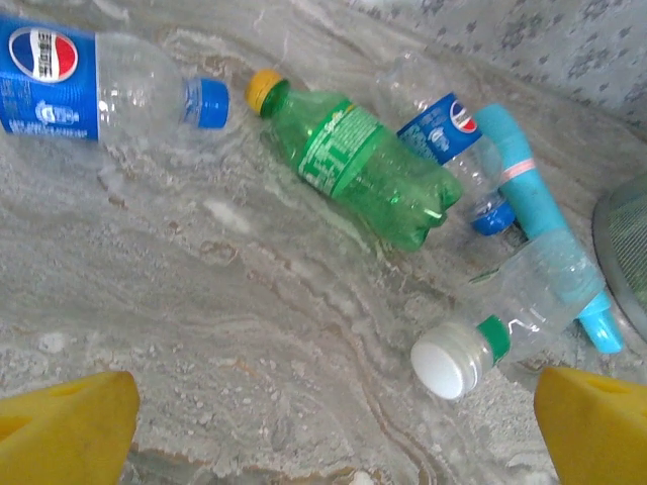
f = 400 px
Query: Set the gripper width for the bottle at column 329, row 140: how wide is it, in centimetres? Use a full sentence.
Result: The bottle at column 329, row 140 has a width of 5.9 cm.
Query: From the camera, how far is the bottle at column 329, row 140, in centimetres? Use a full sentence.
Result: The distance from the camera to the bottle at column 329, row 140 is 24.6 cm.
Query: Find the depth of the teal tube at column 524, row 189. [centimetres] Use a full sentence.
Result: From the lens, the teal tube at column 524, row 189 is about 34.3 cm away.
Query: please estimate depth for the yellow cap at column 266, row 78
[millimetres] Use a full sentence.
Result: In this image, the depth of the yellow cap at column 266, row 78 is roughly 267 mm.
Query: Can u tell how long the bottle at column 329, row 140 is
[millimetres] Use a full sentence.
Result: Taking its longest dimension, the bottle at column 329, row 140 measures about 158 mm.
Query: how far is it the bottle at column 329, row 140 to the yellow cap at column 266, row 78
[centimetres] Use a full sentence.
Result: The yellow cap at column 266, row 78 lies at a distance from the bottle at column 329, row 140 of about 6.8 cm.
